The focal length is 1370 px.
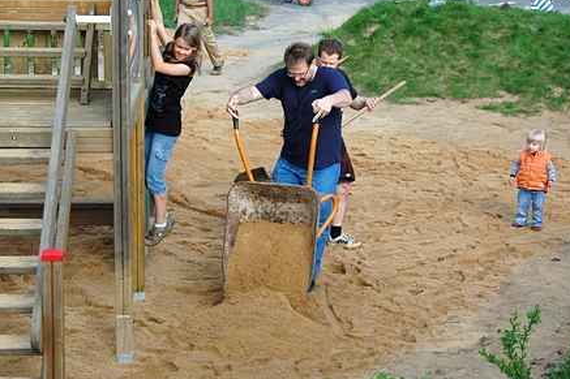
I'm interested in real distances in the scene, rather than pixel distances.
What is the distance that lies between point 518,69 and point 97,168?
6328 mm

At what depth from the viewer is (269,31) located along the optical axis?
22.9m

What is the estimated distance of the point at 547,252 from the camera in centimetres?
1099

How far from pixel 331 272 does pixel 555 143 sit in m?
5.56

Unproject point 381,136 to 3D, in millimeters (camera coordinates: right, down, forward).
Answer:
(1083, -600, 15310)

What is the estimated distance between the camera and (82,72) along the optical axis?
937 cm

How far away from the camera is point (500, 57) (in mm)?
17688

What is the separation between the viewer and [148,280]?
10207 mm

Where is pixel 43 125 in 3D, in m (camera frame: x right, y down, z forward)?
(-1.48, -0.39, 8.41)

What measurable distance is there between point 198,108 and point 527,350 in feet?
27.2

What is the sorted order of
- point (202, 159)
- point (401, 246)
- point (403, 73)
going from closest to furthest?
point (401, 246), point (202, 159), point (403, 73)

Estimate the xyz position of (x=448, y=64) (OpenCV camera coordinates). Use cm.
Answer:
(211, -162, 1764)

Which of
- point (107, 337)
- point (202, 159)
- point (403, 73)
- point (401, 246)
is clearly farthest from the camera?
point (403, 73)

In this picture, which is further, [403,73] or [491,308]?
[403,73]

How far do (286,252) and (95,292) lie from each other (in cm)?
155

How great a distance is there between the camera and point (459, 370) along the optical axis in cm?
837

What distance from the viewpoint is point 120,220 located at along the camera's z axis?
8675 millimetres

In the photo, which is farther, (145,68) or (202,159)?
(202,159)

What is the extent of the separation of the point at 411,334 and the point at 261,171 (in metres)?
1.95

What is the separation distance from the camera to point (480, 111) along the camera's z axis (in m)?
16.5

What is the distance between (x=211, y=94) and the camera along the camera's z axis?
1696 cm

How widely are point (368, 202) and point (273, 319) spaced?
366 centimetres

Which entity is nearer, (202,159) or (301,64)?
(301,64)
